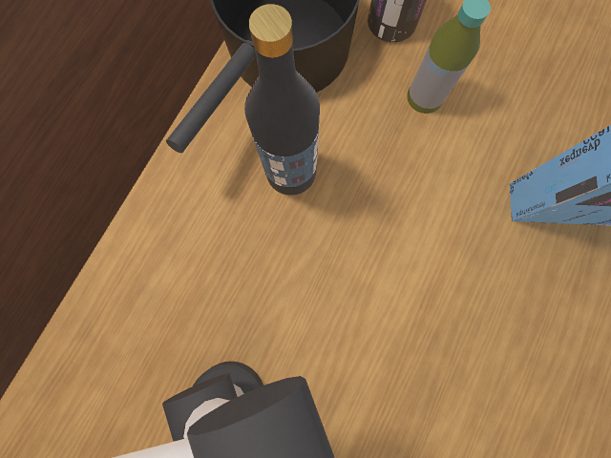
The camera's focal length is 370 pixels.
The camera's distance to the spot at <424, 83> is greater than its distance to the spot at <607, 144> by 14.3 cm.
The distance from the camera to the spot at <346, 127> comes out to 56.5 cm.
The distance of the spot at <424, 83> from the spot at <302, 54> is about 17.4 cm.
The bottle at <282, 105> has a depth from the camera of 32.6 cm.
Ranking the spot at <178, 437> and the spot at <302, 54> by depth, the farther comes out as the spot at <302, 54>.
